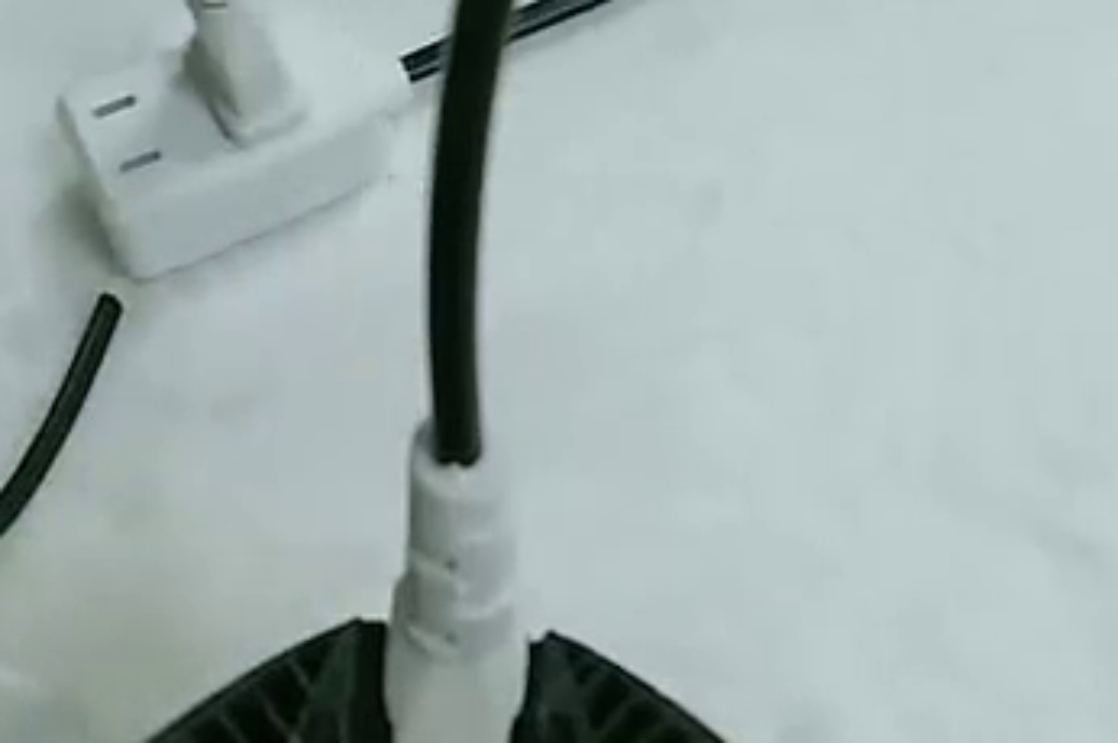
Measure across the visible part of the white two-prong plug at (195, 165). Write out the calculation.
Physical size ≈ 4.9 cm
Opposite edges: (125, 266), (301, 15)
Size in pixels = √((301 - 125)² + (266 - 15)²) = 307 px
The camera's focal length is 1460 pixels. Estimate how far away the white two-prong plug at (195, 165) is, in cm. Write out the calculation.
Depth = focal length × physical size / size in pixels = 1460 × 4.9 / 307 = 23.3 cm
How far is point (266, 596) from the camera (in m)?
0.226
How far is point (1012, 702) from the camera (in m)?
0.210
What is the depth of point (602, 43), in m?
0.257
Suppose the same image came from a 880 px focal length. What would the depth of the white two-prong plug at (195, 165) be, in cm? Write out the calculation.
Depth = focal length × physical size / size in pixels = 880 × 4.9 / 307 = 14.0 cm
